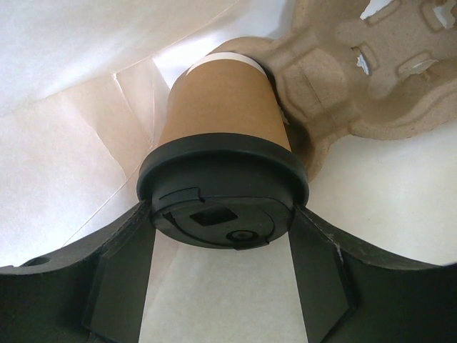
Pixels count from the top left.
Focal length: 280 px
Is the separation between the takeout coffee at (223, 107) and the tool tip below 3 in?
yep
